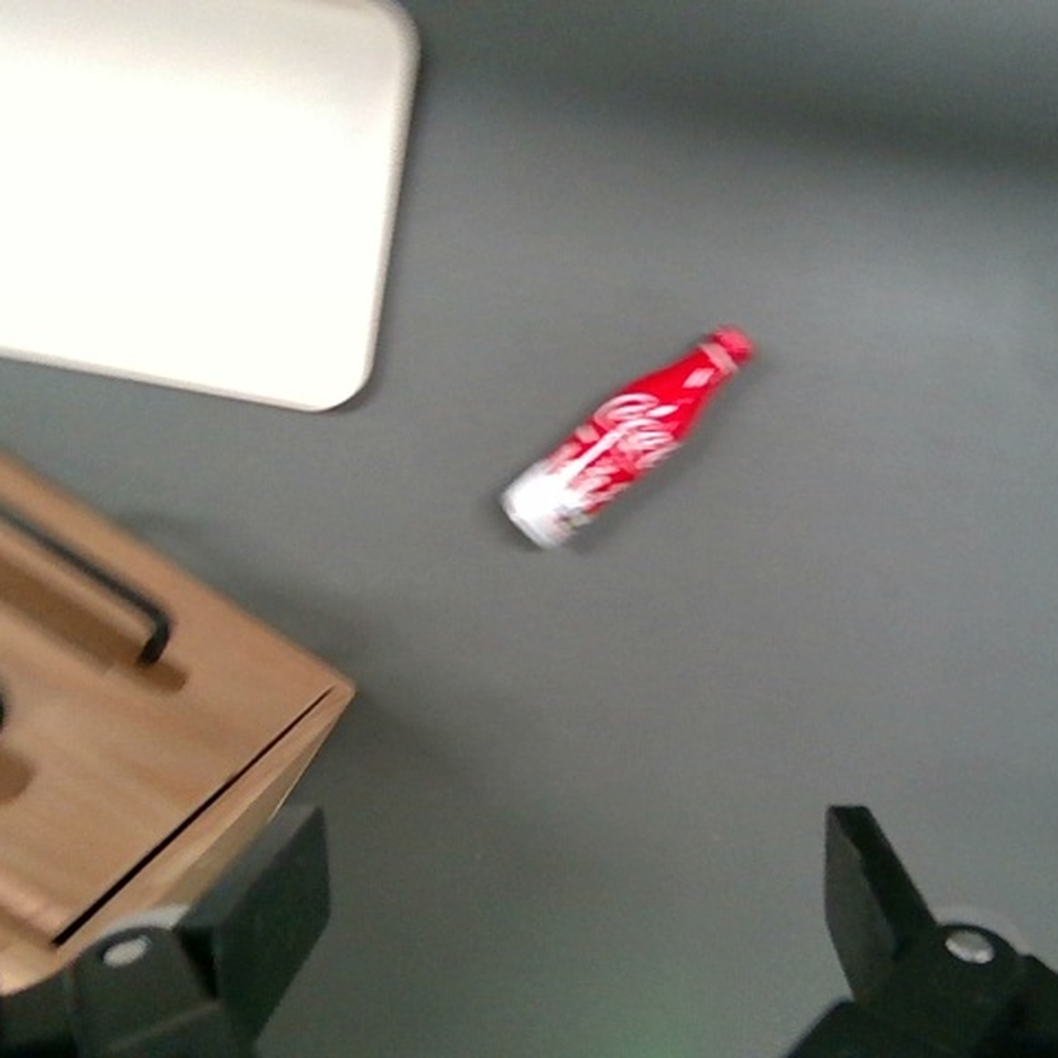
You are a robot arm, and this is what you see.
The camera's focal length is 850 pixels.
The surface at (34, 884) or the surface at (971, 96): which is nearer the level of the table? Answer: the surface at (971, 96)
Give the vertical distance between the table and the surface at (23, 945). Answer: 32.7 cm
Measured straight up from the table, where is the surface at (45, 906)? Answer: 31.5 cm
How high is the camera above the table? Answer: 60.8 cm
